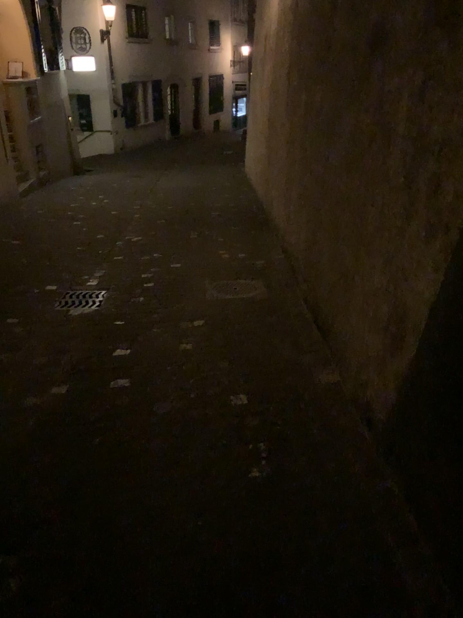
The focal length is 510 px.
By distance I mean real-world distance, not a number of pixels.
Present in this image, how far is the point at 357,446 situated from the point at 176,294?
2.47 m

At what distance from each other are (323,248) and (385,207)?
1216mm

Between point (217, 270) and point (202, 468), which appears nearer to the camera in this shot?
point (202, 468)

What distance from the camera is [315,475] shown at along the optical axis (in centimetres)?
204

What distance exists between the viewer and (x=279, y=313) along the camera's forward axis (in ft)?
12.6

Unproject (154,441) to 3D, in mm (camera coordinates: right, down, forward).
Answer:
(-344, 629, 2301)

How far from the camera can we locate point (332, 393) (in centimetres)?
264

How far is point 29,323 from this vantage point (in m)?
3.79

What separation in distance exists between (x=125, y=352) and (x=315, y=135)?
6.63 ft

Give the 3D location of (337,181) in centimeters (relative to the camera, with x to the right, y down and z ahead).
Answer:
(63, -71, 299)

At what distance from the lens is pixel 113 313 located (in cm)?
394

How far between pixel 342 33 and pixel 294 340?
1845mm

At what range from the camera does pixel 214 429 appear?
93.3 inches

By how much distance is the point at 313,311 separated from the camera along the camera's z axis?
3678 millimetres

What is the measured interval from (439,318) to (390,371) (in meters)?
0.43

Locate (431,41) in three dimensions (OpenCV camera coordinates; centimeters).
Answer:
(66, -86, 167)

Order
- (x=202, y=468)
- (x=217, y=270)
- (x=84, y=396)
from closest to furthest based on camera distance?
(x=202, y=468) < (x=84, y=396) < (x=217, y=270)

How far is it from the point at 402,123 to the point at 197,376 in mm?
1687

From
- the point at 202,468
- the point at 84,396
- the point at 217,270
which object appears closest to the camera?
the point at 202,468

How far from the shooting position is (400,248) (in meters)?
1.90

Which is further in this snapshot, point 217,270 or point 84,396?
point 217,270

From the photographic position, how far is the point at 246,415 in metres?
2.48
